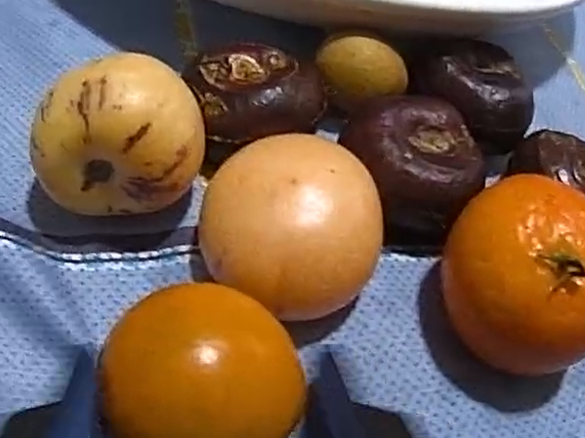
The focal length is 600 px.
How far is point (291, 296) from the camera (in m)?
0.123
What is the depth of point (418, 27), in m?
0.167
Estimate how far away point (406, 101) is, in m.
0.157
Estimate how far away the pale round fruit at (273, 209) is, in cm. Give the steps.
Real span ~ 4.1 cm
Endpoints: (214, 173), (373, 271)
Apparent span = sqrt((373 - 214)**2 + (271 - 173)**2) = 187 px
Distance from the camera = focal length * real span / apparent span = 600 * 4.1 / 187 = 13.2 cm
